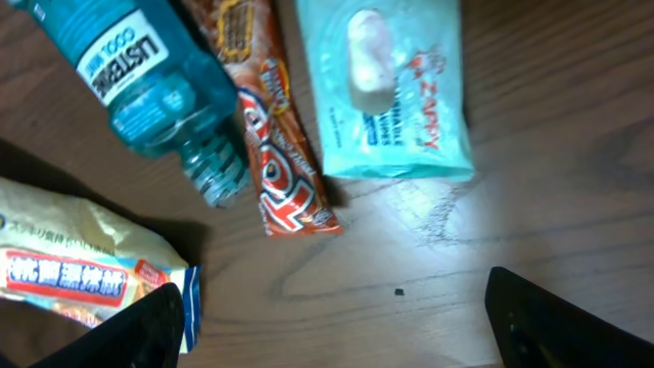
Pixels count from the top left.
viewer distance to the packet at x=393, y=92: 14.2 cm
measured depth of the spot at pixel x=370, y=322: 26.6 cm
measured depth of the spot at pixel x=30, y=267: 24.5 cm
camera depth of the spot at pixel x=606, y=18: 14.3 cm
